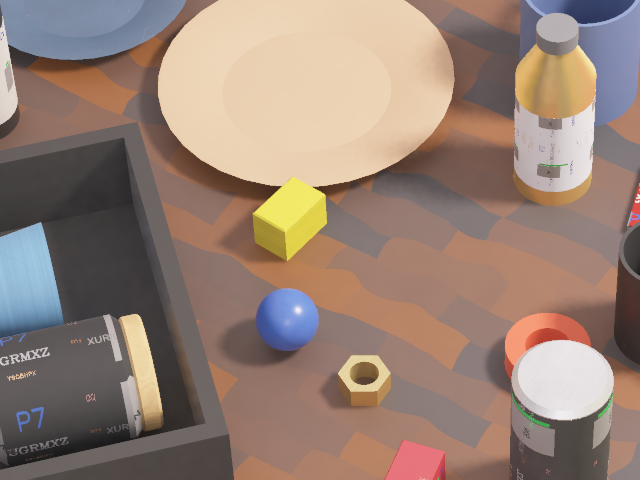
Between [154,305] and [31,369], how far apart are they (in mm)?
168

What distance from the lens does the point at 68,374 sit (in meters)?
1.788

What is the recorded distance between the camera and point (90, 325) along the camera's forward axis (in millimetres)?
1815

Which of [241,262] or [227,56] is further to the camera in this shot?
[227,56]

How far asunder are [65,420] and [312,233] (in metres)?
0.276

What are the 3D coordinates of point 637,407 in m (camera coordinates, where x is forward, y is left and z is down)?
(1.858, -0.221, 0.117)

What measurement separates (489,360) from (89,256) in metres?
0.309

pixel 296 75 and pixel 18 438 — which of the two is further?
pixel 296 75

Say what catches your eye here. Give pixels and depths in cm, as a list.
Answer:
- jar (76, 388): 178.7 cm
- plate (305, 87): 207.5 cm

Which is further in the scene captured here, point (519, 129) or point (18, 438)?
point (519, 129)

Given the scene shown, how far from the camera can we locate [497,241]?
77.39 inches

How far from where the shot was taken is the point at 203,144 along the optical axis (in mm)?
2024

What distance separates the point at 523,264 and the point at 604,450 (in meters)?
0.233

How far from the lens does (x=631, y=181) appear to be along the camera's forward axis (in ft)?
6.562

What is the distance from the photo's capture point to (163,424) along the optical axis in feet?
6.108

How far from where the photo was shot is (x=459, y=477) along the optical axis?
182.4 centimetres

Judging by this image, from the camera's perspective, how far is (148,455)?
1.758 meters

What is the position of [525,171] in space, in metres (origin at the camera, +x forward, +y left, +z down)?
(1.973, -0.152, -0.051)
